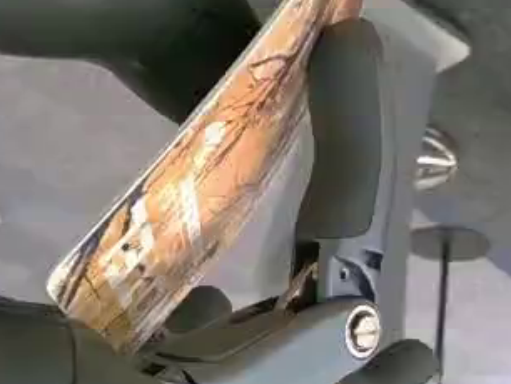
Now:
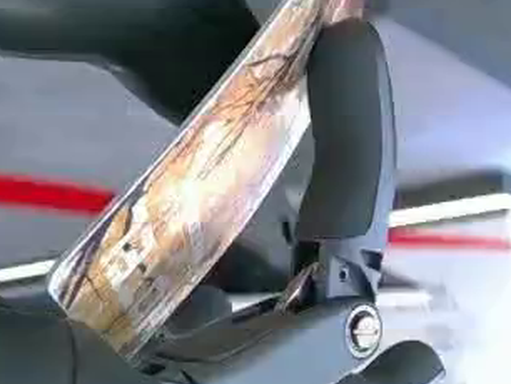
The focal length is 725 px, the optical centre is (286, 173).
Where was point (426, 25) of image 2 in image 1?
out of view
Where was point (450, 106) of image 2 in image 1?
out of view
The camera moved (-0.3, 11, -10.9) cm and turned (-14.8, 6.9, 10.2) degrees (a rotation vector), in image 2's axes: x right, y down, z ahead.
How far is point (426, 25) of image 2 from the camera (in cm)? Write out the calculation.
Match in image 1: out of view, so can't triangulate
Estimated depth: about 273.4 cm
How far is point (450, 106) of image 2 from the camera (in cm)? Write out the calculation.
Match in image 1: out of view, so can't triangulate
Estimated depth: about 373.4 cm
